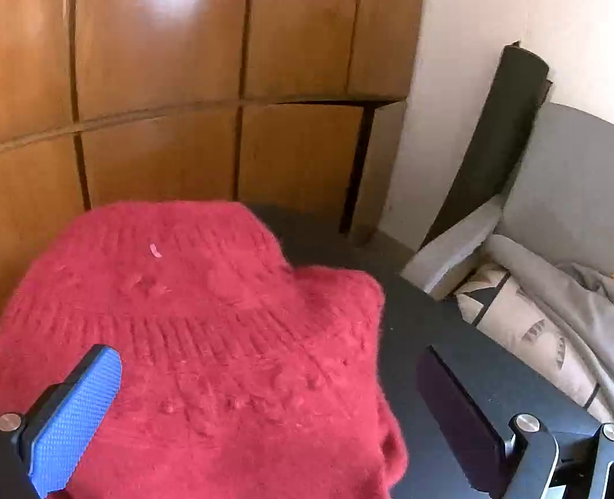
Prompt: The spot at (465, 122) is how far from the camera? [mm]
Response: About 1071 mm.

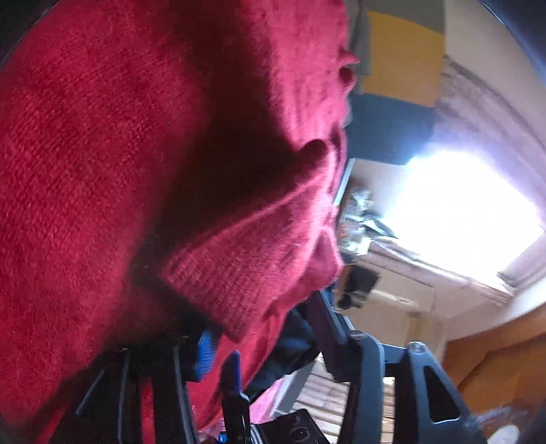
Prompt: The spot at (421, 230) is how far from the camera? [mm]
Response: About 1342 mm.

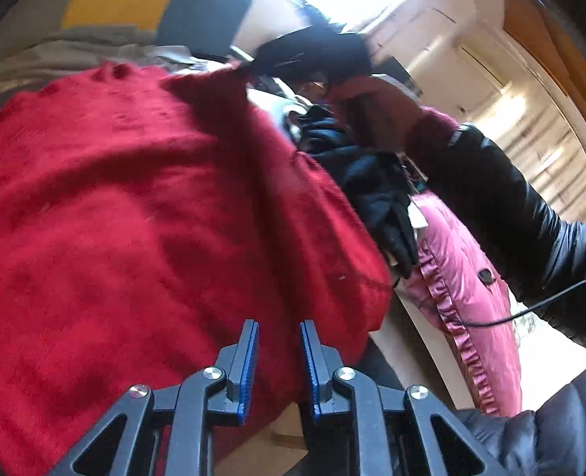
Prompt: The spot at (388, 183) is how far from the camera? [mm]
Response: About 427 mm.

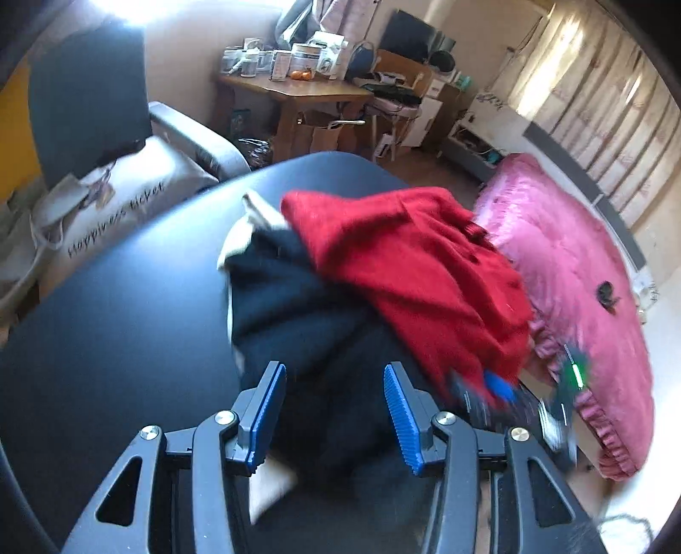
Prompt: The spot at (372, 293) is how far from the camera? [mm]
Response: About 213 mm.

